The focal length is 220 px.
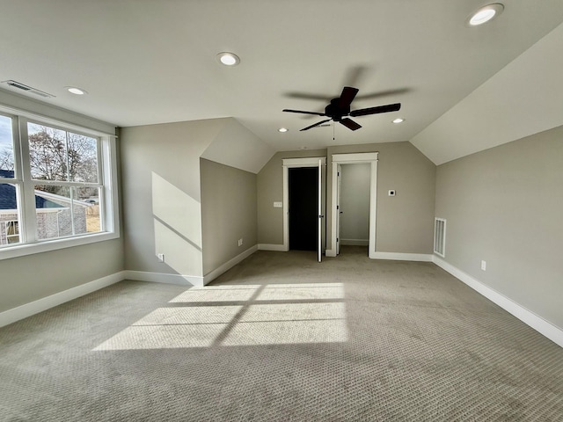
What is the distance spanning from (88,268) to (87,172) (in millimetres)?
1388

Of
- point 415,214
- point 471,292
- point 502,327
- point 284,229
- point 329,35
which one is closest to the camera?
point 329,35

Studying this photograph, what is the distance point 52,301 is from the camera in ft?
8.91

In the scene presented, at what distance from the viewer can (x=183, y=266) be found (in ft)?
11.2

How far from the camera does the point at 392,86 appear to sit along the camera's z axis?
2229mm

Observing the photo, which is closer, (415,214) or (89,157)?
(89,157)

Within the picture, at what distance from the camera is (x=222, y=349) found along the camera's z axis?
1.97 metres

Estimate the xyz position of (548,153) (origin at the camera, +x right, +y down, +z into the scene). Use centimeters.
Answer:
(258, -56, 215)

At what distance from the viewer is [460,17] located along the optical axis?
1.36m

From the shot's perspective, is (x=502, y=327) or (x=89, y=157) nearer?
(x=502, y=327)

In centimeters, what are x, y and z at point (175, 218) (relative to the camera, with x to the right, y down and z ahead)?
(-162, 11, 340)

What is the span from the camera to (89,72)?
1.95 meters

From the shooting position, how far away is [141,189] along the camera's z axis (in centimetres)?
352

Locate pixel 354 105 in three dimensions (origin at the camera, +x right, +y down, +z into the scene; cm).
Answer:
(89, -129, 273)

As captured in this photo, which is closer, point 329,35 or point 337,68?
point 329,35

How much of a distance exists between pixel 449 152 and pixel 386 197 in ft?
4.39

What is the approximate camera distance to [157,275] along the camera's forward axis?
3555 millimetres

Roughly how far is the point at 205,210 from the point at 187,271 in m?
0.97

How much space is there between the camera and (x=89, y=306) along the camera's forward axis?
9.07ft

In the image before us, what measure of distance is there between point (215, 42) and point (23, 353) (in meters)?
3.03

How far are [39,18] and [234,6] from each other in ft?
3.98

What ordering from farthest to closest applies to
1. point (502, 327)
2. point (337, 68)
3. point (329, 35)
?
point (502, 327), point (337, 68), point (329, 35)

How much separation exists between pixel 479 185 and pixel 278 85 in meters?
3.13
